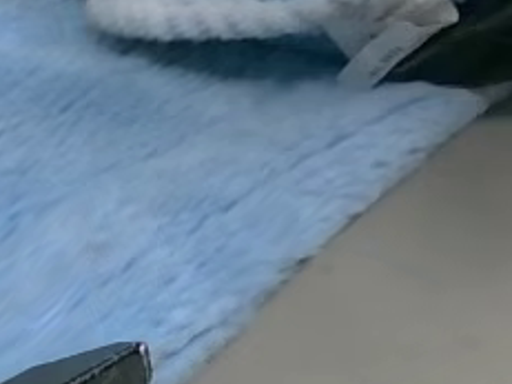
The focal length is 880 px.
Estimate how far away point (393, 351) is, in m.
0.144
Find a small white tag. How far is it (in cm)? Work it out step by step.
Location: (377, 47)
Edge pixels: (351, 56), (455, 6)
Size in the image = sqrt((455 - 351)**2 + (56 - 6)**2) = 115 px
True size ~ 2.4 cm
Distance from the camera = focal length * true size / size in the image = 880 * 2.4 / 115 = 18.4 cm
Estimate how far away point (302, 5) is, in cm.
17.9
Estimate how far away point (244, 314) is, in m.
0.144
